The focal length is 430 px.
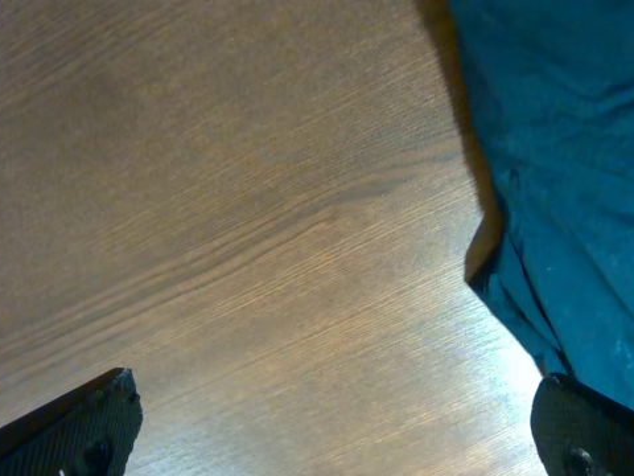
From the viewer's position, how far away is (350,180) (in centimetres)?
31.2

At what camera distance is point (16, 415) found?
0.363m

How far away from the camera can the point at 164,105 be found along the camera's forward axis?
310mm

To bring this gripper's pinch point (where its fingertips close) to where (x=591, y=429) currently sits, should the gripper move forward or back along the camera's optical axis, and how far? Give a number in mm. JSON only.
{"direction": "back", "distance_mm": 22}

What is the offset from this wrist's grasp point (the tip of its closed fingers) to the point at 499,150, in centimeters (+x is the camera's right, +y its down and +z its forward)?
(11.7, -9.2, 18.2)

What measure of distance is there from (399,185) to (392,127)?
0.042 m

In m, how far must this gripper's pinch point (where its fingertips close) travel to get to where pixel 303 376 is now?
0.259

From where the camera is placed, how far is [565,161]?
272 millimetres

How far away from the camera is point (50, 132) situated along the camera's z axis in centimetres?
31.8

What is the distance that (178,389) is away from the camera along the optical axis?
351 mm

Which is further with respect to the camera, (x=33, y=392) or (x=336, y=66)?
(x=33, y=392)

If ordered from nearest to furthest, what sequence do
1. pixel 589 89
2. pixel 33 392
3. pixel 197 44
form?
pixel 589 89, pixel 197 44, pixel 33 392

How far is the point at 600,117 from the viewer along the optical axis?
0.262 metres

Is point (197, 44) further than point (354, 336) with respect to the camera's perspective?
No

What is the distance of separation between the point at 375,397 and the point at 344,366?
0.037m

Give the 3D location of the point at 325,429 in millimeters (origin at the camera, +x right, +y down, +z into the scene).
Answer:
(8, 156, 350)

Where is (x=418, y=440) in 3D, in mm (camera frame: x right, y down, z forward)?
(84, 167, 349)

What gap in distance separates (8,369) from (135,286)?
0.131 meters

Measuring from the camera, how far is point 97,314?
342 millimetres

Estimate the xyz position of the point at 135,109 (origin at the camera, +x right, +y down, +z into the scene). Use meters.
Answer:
(-0.130, -0.092, 0.311)

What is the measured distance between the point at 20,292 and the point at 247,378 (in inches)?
7.45

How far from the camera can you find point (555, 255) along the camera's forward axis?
290 mm

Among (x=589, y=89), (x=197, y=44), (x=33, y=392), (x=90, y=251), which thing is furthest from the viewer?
(x=33, y=392)

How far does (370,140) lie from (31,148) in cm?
24.8

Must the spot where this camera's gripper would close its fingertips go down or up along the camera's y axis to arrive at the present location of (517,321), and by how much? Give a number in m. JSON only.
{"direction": "down", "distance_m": 0.028}

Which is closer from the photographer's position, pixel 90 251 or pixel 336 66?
pixel 336 66

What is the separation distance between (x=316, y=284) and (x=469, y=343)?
0.128 metres
